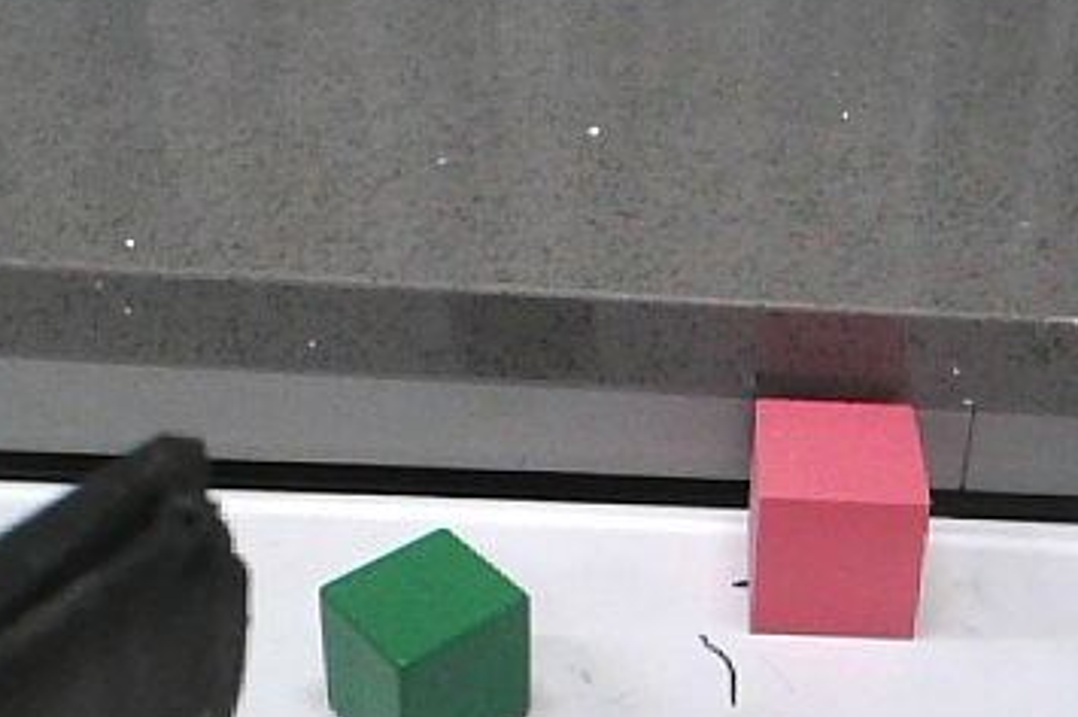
Q: Could you tell me whether the pink cube at x=839, y=499 would fit into a gap 40 millimetres wide? Yes or no?
A: no
Q: Find the depth of the pink cube at x=839, y=499. Say it as you would aloud.
A: five hundred seven millimetres
Q: How far is the green cube at x=426, y=630 from where the picture was taken? Say it as you would aloud.
A: four hundred fifty-three millimetres
Q: Compute the norm of the vector from the pink cube at x=839, y=499 to the green cube at x=426, y=630. Say it as you would aloud.
A: one hundred forty-three millimetres
